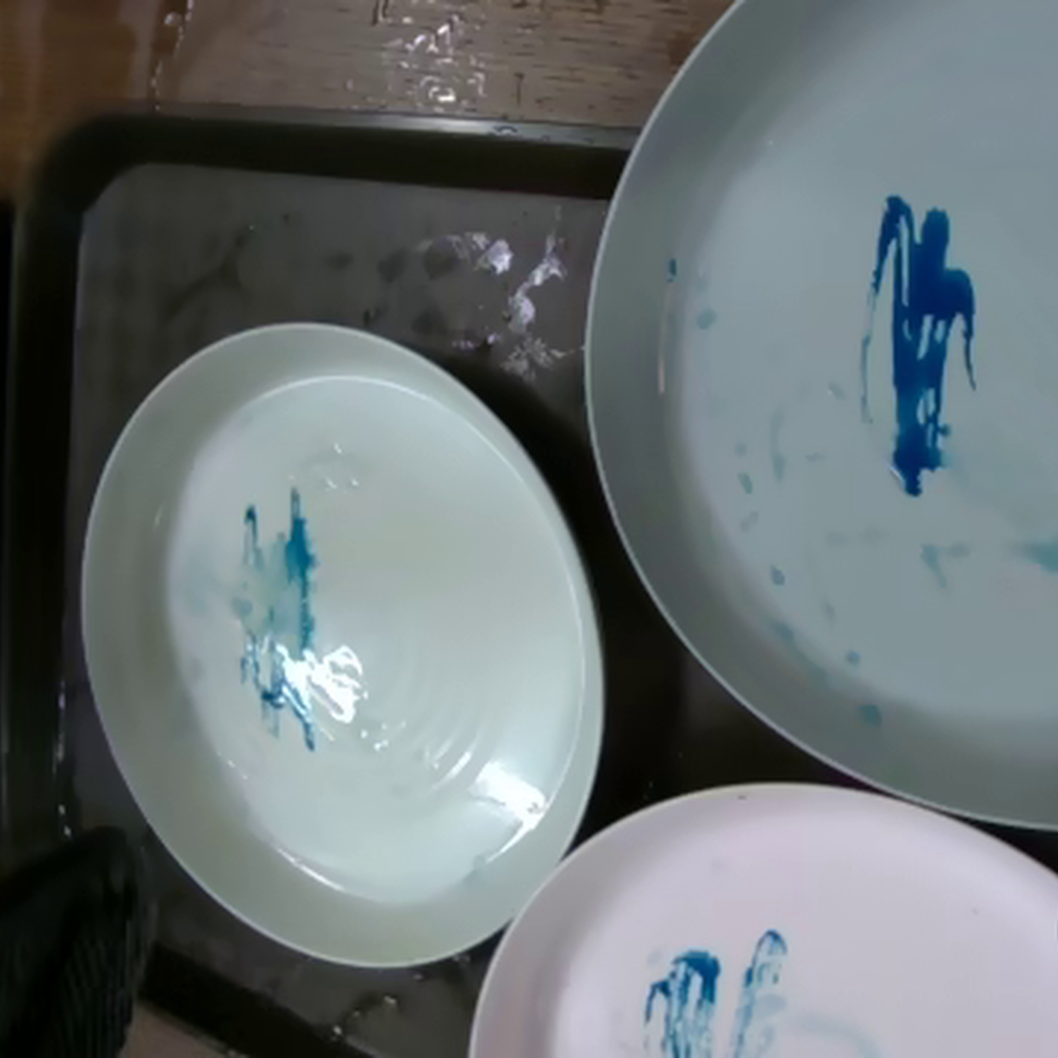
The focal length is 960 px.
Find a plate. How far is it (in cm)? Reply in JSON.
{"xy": [339, 630], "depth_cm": 28.7}
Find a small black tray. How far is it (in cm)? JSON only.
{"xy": [221, 218], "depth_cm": 29.1}
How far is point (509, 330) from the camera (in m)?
0.256
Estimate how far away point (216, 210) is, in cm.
29.2
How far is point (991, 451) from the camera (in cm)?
19.9
